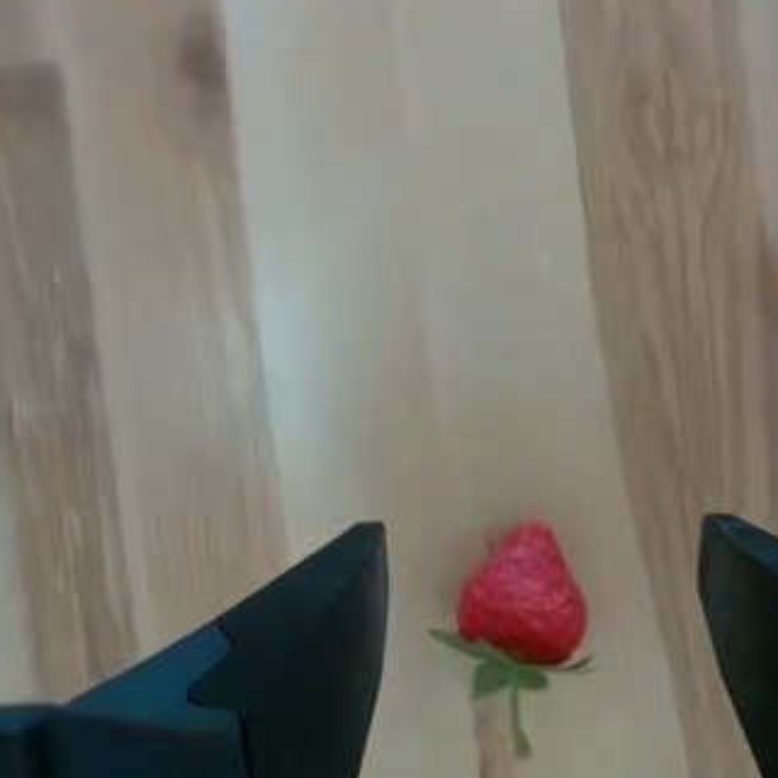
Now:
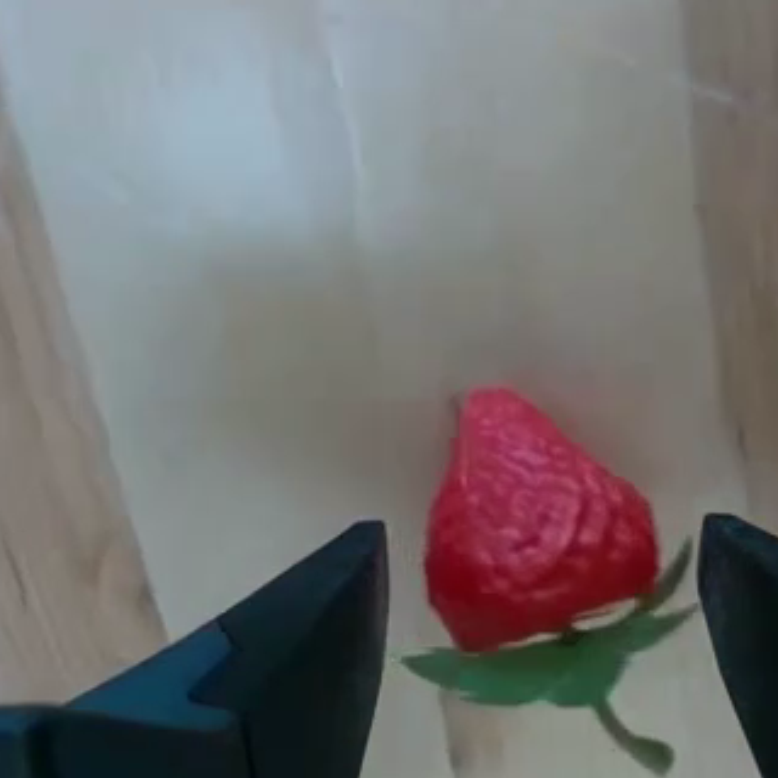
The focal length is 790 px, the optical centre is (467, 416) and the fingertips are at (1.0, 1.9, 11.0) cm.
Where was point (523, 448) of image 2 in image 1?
[525, 551]
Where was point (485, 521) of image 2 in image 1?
[507, 585]
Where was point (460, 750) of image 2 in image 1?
[487, 764]
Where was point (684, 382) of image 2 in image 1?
[612, 524]
